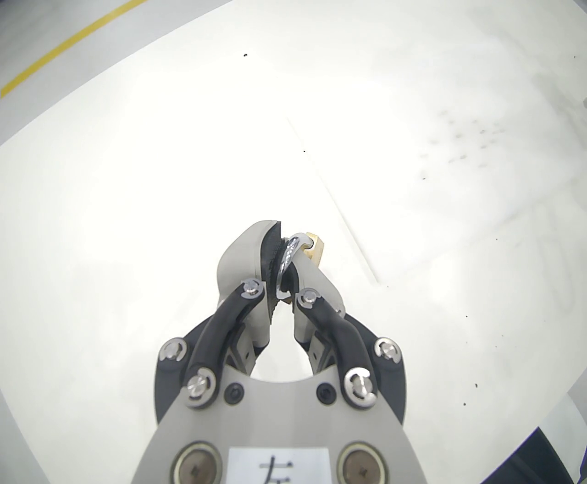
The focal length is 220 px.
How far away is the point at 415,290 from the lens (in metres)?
0.205

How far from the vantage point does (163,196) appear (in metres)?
0.214

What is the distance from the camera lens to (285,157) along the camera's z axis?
0.725 ft

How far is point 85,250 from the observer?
20.6 cm

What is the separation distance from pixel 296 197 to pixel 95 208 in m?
0.203

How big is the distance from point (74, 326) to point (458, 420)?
37.7 centimetres

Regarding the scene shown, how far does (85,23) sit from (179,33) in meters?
0.127

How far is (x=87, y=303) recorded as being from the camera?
19.9 cm

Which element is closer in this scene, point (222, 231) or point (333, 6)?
point (222, 231)

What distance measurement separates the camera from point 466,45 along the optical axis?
245mm

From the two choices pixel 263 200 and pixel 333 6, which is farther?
pixel 333 6

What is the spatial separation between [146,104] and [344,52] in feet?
0.755

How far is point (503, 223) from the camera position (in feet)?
0.703

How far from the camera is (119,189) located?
0.704ft

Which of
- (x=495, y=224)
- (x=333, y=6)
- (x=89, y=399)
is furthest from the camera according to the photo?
(x=333, y=6)

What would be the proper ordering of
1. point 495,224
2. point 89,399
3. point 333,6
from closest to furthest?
point 89,399
point 495,224
point 333,6

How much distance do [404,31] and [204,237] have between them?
0.340m

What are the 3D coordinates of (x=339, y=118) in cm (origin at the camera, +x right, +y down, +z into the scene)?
(5.7, -13.1, 22.8)

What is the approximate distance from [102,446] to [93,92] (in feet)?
1.208

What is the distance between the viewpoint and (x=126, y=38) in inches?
9.60

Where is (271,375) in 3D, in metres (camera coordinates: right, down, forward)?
(-0.012, 0.119, 0.193)

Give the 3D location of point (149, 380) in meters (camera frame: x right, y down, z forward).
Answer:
(-0.124, 0.126, 0.192)
